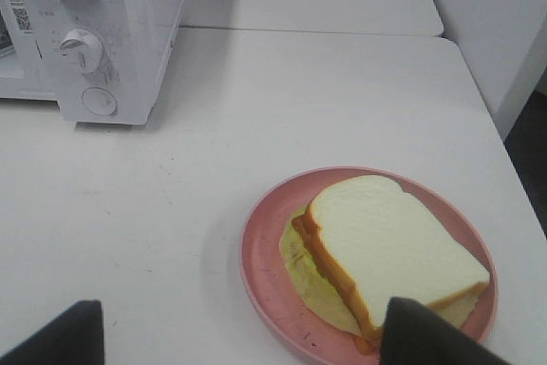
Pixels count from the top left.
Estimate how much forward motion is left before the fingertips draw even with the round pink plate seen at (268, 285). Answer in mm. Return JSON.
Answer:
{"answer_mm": 255}
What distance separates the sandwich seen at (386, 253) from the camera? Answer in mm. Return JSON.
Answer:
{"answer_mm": 372}
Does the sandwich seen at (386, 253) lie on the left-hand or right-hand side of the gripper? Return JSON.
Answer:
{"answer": "right"}
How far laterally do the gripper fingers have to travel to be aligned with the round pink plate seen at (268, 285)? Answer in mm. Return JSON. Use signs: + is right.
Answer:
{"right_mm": 27}
